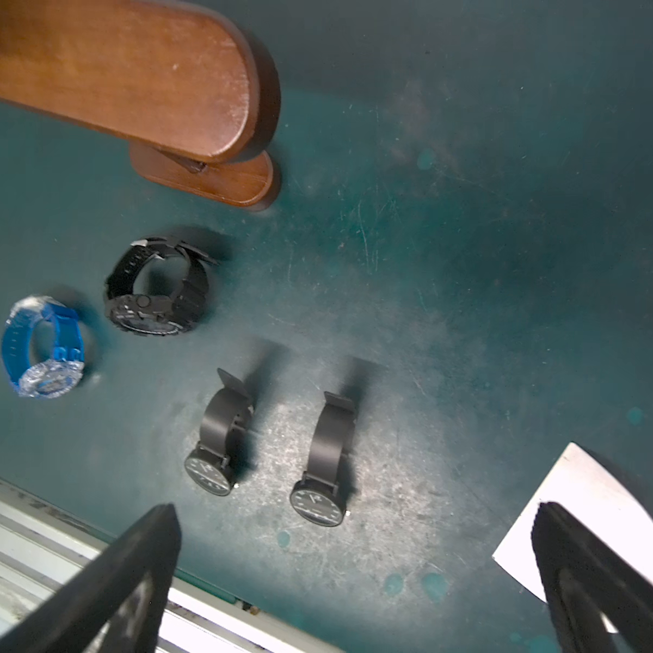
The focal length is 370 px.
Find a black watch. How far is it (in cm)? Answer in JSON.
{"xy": [228, 413], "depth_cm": 25.6}
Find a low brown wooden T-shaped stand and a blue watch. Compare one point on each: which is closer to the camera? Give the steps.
Low brown wooden T-shaped stand: pixel (159, 75), depth ≈ 14.1 cm
Blue watch: pixel (43, 379), depth ≈ 28.4 cm
Depths: 14.1 < 28.4
Closer to the camera: low brown wooden T-shaped stand
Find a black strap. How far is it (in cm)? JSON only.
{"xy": [333, 431], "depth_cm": 24.4}
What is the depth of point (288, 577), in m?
0.28
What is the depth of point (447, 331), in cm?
26.4
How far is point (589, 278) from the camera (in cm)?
24.6
